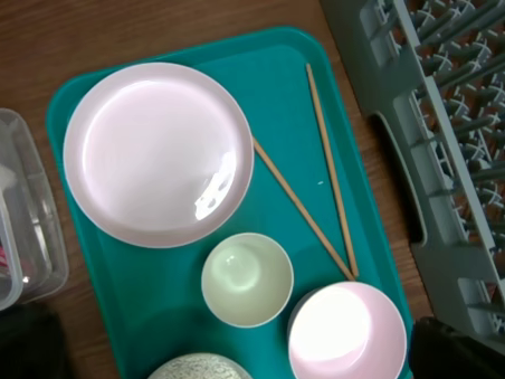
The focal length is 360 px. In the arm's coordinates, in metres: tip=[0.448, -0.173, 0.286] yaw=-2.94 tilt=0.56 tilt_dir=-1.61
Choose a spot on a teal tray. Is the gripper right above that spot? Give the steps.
Teal tray: at (163, 325)
Going straight down, the gripper lands at: (194, 258)
Gap right in the picture ≈ -0.030 m
Gap up in the picture ≈ -0.068 m
Picture right, in the arm's axes = (cos(yaw), sin(yaw)) = (cos(-2.94), sin(-2.94)) = (-0.980, -0.200)
Picture up, in the arm's axes = (-sin(yaw), cos(yaw)) = (0.200, -0.980)
Move = gap right * picture right + gap up * picture up = -0.030 * (-0.980, -0.200) + (-0.068) * (0.200, -0.980) = (0.016, 0.073) m
Target = tip + move = (0.448, -0.173) + (0.016, 0.073) = (0.464, -0.100) m
Length of the move = sqrt(0.016^2 + 0.073^2) = 0.075 m
Lined up (within 0.02 m)? 0.075 >= 0.02, so no
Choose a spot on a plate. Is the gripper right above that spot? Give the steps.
Plate: at (159, 154)
Going straight down, the gripper lands at: (194, 258)
Gap right in the picture ≈ -0.039 m
Gap up in the picture ≈ 0.105 m
Picture right, in the arm's axes = (cos(yaw), sin(yaw)) = (cos(-2.94), sin(-2.94)) = (-0.980, -0.200)
Picture up, in the arm's axes = (-sin(yaw), cos(yaw)) = (0.200, -0.980)
Move = gap right * picture right + gap up * picture up = -0.039 * (-0.980, -0.200) + 0.105 * (0.200, -0.980) = (0.059, -0.095) m
Target = tip + move = (0.448, -0.173) + (0.059, -0.095) = (0.507, -0.268) m
Length of the move = sqrt(0.059^2 + (-0.095)^2) = 0.112 m
Lined up (within 0.02 m)? 0.112 >= 0.02, so no
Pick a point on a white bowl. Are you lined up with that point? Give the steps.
White bowl: at (248, 273)
Going straight down, the gripper lands at: (194, 258)
Gap right in the picture ≈ 0.055 m
Gap up in the picture ≈ -0.015 m
Picture right, in the arm's axes = (cos(yaw), sin(yaw)) = (cos(-2.94), sin(-2.94)) = (-0.980, -0.200)
Picture up, in the arm's axes = (-sin(yaw), cos(yaw)) = (0.200, -0.980)
Move = gap right * picture right + gap up * picture up = 0.055 * (-0.980, -0.200) + (-0.015) * (0.200, -0.980) = (-0.057, 0.004) m
Target = tip + move = (0.448, -0.173) + (-0.057, 0.004) = (0.391, -0.169) m
Length of the move = sqrt((-0.057)^2 + 0.004^2) = 0.057 m
Lined up (within 0.02 m)? 0.057 >= 0.02, so no
